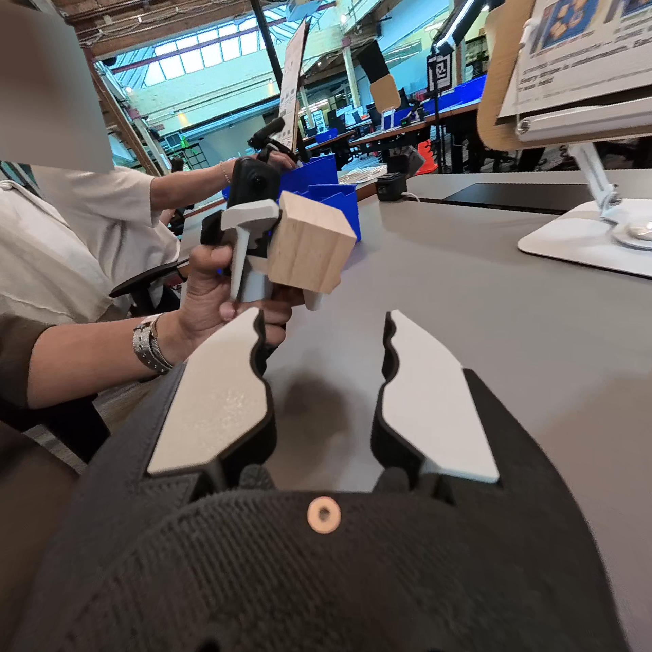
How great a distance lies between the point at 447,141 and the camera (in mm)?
3061

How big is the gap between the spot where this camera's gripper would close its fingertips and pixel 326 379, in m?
0.15

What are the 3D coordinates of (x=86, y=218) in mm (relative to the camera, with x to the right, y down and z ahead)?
(-704, -315, 805)

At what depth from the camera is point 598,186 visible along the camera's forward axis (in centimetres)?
31.6

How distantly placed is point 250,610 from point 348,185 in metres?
0.56

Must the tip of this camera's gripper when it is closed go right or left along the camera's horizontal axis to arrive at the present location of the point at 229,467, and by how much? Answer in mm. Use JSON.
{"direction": "left", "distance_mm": 23}

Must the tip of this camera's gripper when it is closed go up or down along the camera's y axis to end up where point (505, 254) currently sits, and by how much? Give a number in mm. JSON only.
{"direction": "up", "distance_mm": 86}

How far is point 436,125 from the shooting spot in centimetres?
186.1

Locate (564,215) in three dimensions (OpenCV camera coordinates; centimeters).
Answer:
(33.1, -15.4, 37.9)

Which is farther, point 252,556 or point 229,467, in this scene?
point 229,467

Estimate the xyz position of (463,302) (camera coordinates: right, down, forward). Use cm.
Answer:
(15.5, -2.7, 30.7)

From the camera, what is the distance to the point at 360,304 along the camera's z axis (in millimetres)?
369

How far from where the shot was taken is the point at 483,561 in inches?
1.78

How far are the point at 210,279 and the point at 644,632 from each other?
301mm

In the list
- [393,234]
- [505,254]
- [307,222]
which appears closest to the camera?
[307,222]

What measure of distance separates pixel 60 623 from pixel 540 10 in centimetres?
46.0

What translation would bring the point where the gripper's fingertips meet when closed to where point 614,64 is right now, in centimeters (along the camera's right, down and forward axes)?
(22.3, -19.5, 6.5)

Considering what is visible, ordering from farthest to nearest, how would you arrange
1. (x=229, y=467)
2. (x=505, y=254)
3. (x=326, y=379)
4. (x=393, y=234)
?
(x=393, y=234)
(x=505, y=254)
(x=326, y=379)
(x=229, y=467)

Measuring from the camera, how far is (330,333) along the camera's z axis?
33.8cm

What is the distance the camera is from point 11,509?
220 mm

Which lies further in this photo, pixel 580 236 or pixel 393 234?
pixel 393 234

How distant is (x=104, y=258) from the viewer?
0.91 metres

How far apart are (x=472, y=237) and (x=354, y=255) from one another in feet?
0.63

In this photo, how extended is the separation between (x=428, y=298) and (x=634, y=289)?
0.579 ft

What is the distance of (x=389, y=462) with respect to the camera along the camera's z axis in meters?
0.07

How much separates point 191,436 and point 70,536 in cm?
2.5

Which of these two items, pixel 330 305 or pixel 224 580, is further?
pixel 330 305
